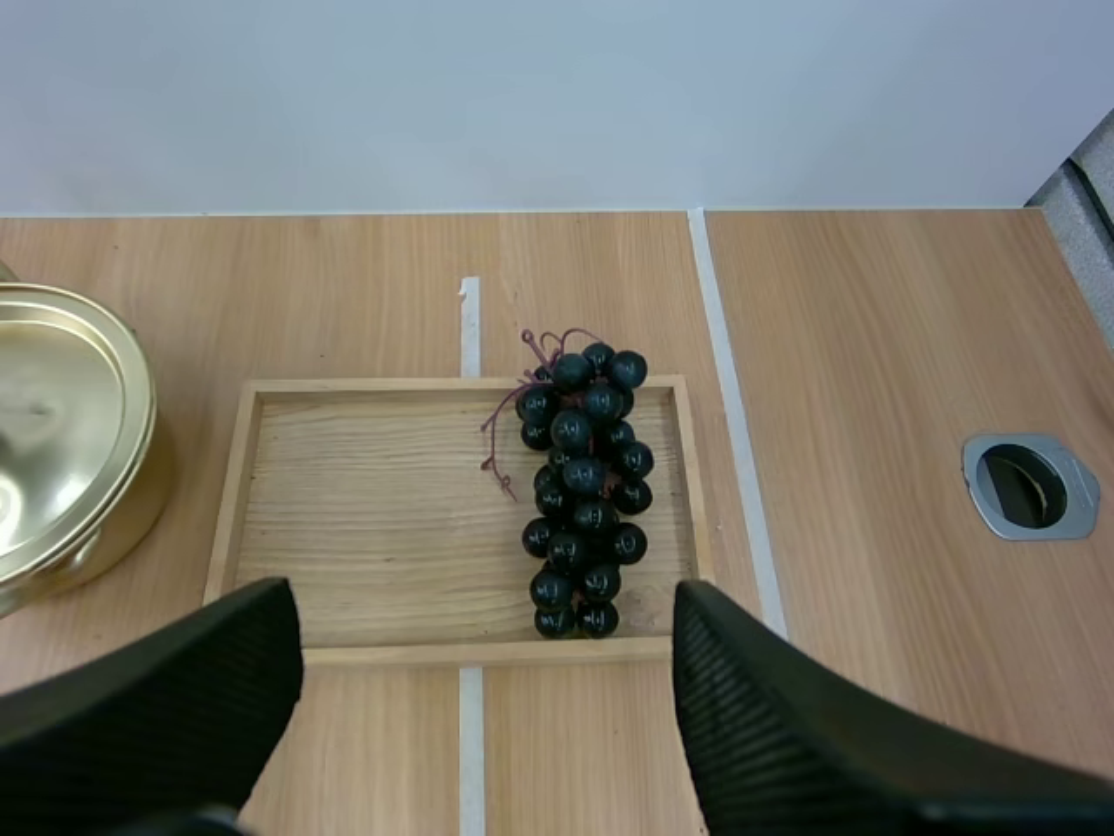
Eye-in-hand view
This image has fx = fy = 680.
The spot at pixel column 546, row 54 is 0.124 m above the tabletop.
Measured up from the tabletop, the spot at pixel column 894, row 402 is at 0.000 m.
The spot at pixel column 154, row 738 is 0.285 m above the tabletop.
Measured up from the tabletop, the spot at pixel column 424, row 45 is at 0.129 m.
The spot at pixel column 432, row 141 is 0.062 m above the tabletop.
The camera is 0.372 m above the tabletop.
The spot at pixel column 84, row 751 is 0.296 m above the tabletop.
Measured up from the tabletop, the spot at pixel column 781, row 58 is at 0.121 m.
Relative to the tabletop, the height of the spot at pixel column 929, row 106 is 0.087 m.
